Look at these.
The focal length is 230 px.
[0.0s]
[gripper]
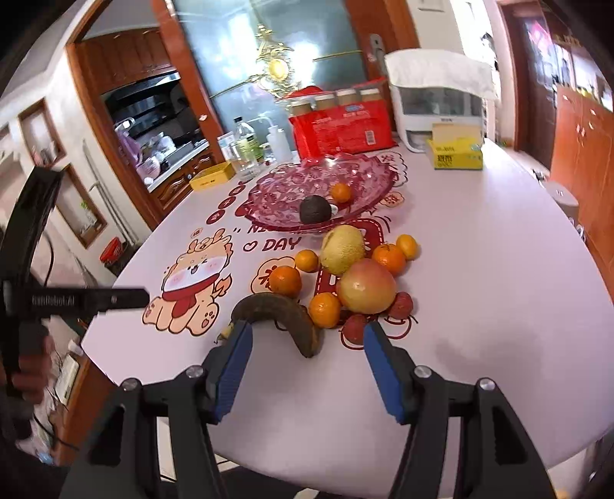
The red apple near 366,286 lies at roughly nine inches from the camera.
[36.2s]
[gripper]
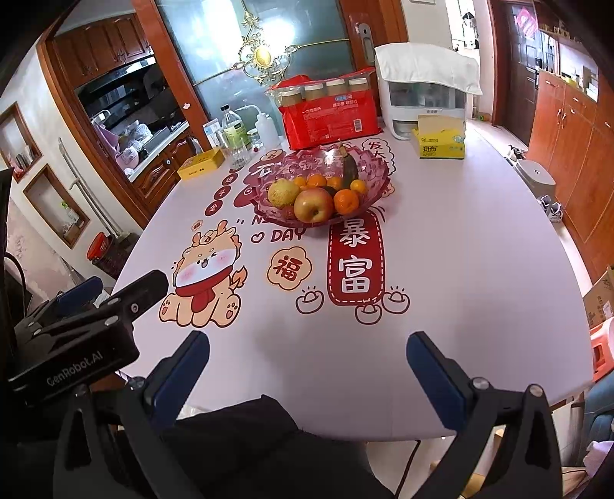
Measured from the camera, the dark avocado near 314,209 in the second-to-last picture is fifteen inches away.
